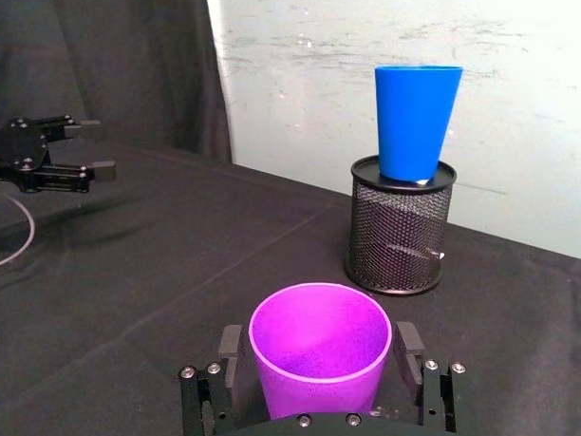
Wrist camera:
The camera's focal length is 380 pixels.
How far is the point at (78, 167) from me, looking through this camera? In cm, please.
33.4

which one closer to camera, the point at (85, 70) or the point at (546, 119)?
point at (546, 119)

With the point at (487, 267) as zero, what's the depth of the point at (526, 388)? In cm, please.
-12.1

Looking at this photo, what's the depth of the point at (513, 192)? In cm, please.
62.4

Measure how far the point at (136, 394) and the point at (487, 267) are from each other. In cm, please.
31.1

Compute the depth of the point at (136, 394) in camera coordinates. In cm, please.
23.0

